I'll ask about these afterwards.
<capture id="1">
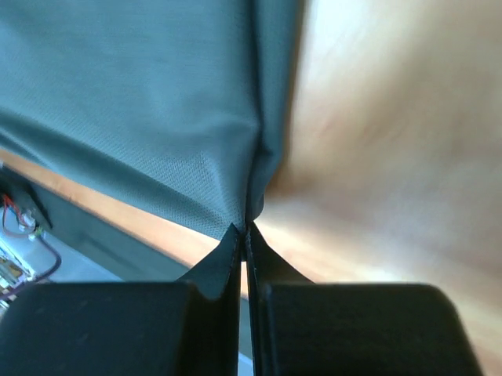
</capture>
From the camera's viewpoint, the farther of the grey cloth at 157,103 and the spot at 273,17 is the grey cloth at 157,103.
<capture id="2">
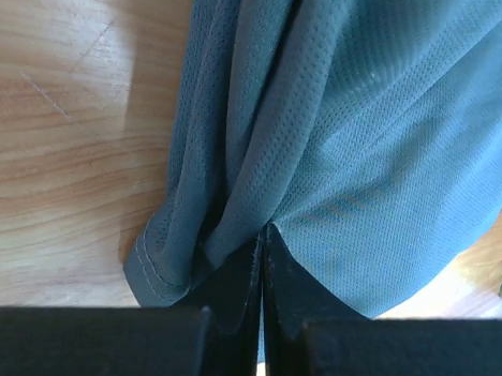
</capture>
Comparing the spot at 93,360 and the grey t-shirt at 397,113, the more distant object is the grey t-shirt at 397,113.
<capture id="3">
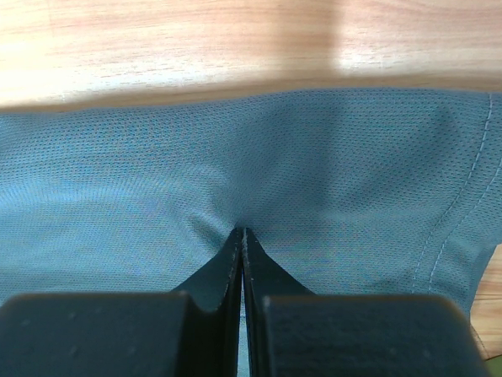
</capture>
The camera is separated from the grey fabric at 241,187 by fourteen centimetres.
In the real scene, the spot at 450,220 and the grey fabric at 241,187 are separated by nine centimetres, point to point.
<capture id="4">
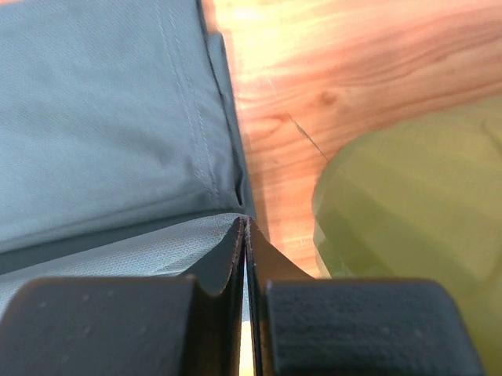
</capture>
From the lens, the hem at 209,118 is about eighteen centimetres away.
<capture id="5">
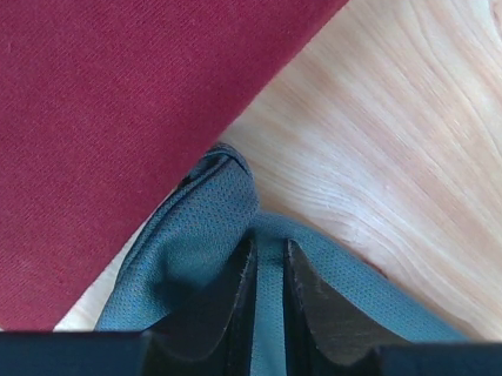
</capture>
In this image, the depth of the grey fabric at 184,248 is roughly fourteen centimetres.
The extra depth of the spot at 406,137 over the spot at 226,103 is four centimetres.
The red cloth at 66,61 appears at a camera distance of nine centimetres.
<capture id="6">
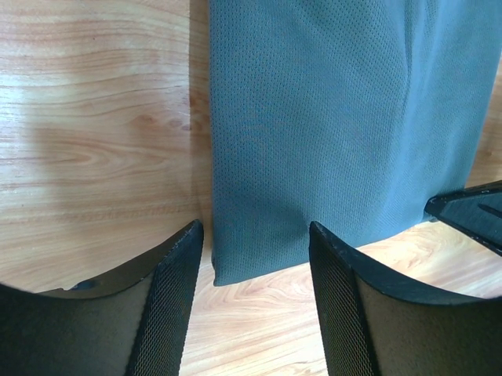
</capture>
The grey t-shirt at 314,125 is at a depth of fifteen centimetres.
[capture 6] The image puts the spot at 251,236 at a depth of fifteen centimetres.
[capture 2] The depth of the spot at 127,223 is twelve centimetres.
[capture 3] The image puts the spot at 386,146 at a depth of twelve centimetres.
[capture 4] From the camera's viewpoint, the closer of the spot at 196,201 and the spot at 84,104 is the spot at 84,104.
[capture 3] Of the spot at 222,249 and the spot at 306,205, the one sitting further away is the spot at 306,205.
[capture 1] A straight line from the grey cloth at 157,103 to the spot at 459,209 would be twelve centimetres long.
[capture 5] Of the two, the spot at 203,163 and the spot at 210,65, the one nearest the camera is the spot at 210,65.
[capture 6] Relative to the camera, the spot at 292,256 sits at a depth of sixteen centimetres.
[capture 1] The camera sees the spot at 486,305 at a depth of thirteen centimetres.
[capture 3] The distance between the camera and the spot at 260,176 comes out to thirteen centimetres.
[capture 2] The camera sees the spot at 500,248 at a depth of thirty-seven centimetres.
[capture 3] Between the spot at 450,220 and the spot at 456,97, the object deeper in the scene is the spot at 450,220.
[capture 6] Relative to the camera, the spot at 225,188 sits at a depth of fourteen centimetres.
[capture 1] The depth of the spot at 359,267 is fifteen centimetres.
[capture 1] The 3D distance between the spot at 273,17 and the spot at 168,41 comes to four centimetres.
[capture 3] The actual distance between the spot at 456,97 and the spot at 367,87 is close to three centimetres.
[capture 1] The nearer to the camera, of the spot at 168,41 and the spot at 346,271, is the spot at 168,41.
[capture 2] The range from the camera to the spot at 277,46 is ten centimetres.
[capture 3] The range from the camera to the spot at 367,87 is eleven centimetres.
